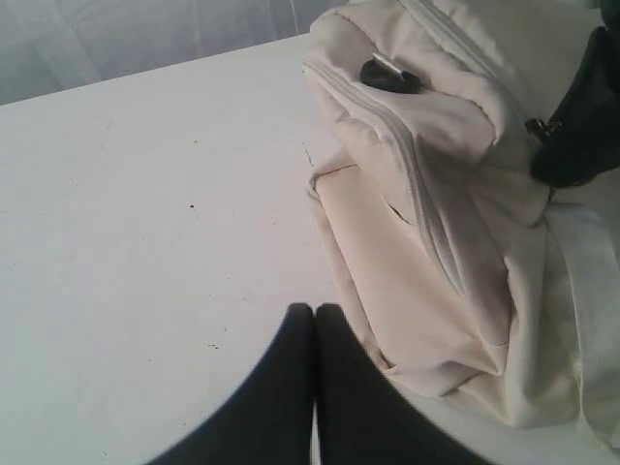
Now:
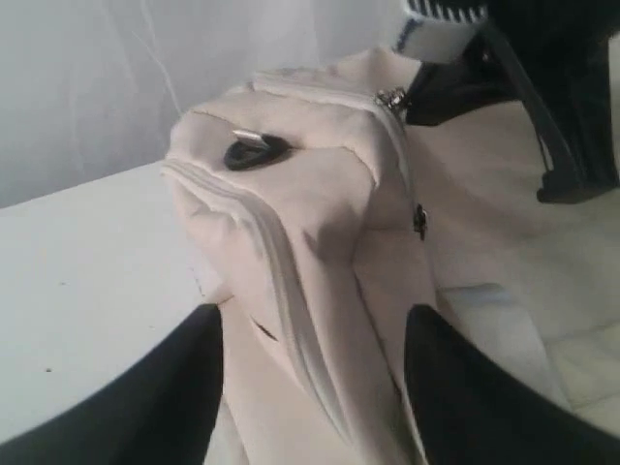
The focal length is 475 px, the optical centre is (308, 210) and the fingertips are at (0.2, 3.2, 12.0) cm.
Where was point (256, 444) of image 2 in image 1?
[366, 282]
